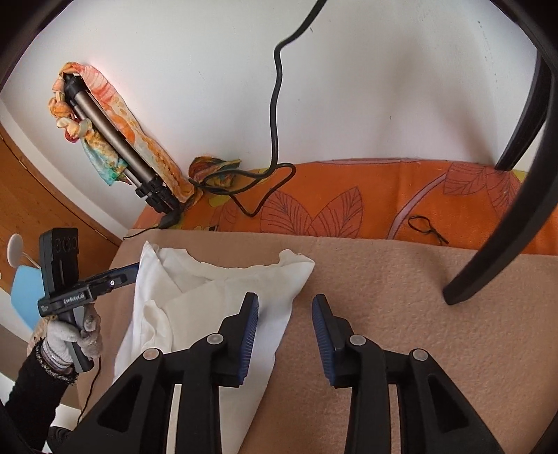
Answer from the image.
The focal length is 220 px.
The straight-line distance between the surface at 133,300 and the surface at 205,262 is 0.16 m.
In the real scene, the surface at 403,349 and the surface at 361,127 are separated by 0.15 m, point to point.
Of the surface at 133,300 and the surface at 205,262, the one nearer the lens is the surface at 205,262.
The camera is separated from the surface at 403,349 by 0.09 m.
